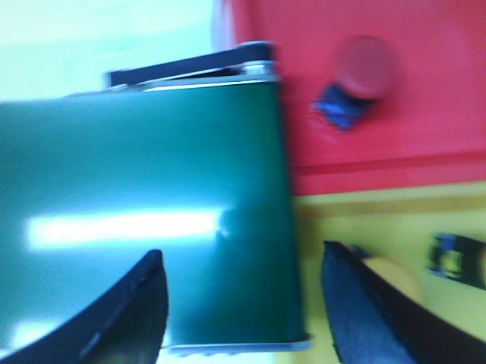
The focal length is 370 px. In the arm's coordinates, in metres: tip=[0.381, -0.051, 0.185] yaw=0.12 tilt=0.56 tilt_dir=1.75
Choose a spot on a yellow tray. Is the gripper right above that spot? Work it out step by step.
Yellow tray: pixel (392, 223)
Spot straight below the gripper: (255, 264)
Gap right in the image: about 0.101 m
Gap up in the image: about 0.026 m
Image right, in the arm's axes = (cos(yaw), sin(yaw)) = (cos(0.12), sin(0.12)) = (0.993, 0.120)
Image up, in the arm's axes = (-sin(yaw), cos(yaw)) = (-0.120, 0.993)
Move = gap right * image right + gap up * image up = 0.101 * (0.993, 0.120) + 0.026 * (-0.120, 0.993) = (0.097, 0.038) m
Target = tip + move = (0.381, -0.051) + (0.097, 0.038) = (0.478, -0.013) m
Length of the move = sqrt(0.097^2 + 0.038^2) = 0.104 m
Lined up (within 0.02 m)? 0.104 >= 0.02, so no
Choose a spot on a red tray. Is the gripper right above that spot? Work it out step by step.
Red tray: pixel (422, 136)
Spot straight below the gripper: (255, 264)
Gap right in the image: about 0.127 m
Gap up in the image: about 0.090 m
Image right, in the arm's axes = (cos(yaw), sin(yaw)) = (cos(0.12), sin(0.12)) = (0.993, 0.120)
Image up, in the arm's axes = (-sin(yaw), cos(yaw)) = (-0.120, 0.993)
Move = gap right * image right + gap up * image up = 0.127 * (0.993, 0.120) + 0.090 * (-0.120, 0.993) = (0.115, 0.105) m
Target = tip + move = (0.381, -0.051) + (0.115, 0.105) = (0.496, 0.054) m
Length of the move = sqrt(0.115^2 + 0.105^2) = 0.156 m
Lined up (within 0.02 m)? 0.156 >= 0.02, so no
